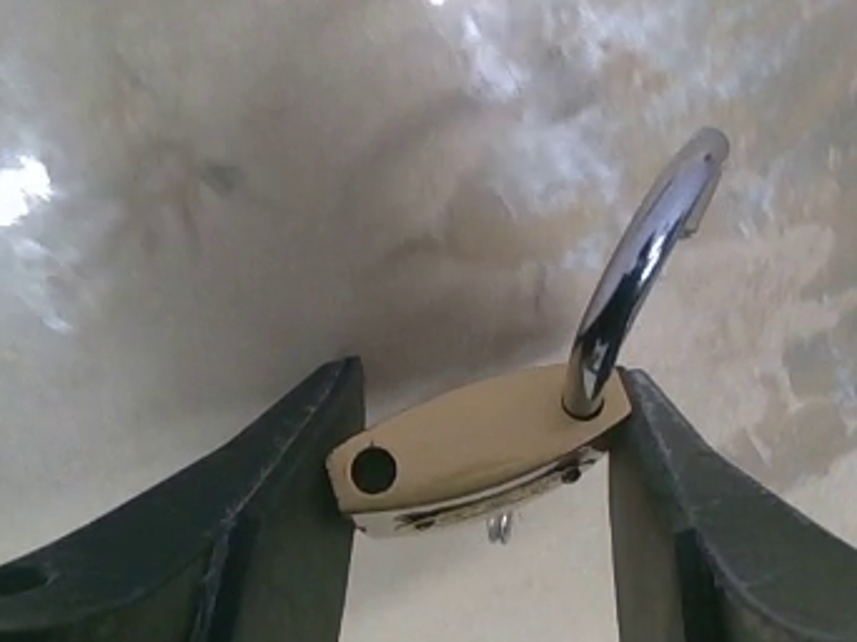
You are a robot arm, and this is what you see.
From the fingertips, the distance to the brass padlock near x=497, y=442 comes to 3.1 cm.
